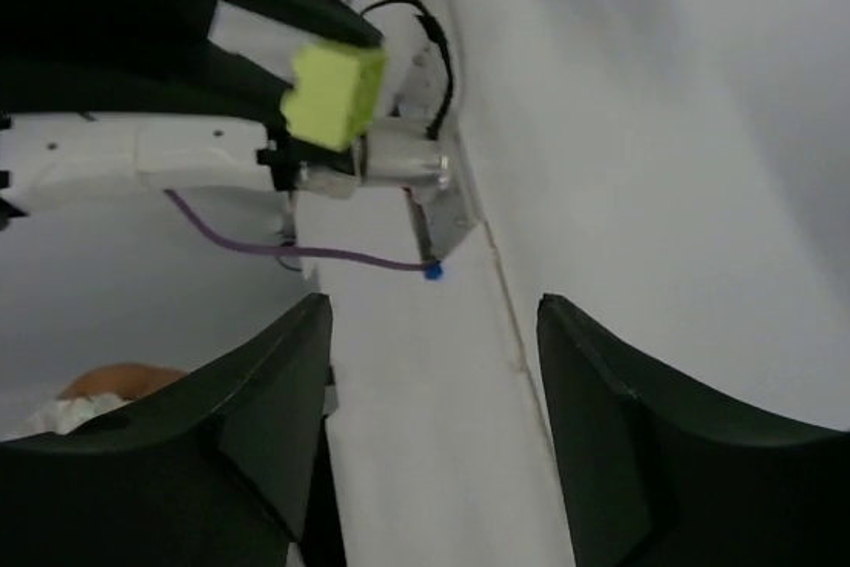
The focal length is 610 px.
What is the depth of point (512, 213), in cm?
47.7
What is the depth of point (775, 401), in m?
0.28
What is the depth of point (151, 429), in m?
0.07
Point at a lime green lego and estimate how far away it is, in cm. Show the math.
Location: (330, 108)
Opposite edges: (295, 83), (376, 104)
Apparent span = sqrt((376 - 295)^2 + (104 - 83)^2) = 84 px
Actual span ≈ 3.0 cm
Distance from the camera = focal length * actual span / apparent span = 610 * 3.0 / 84 = 21.8 cm
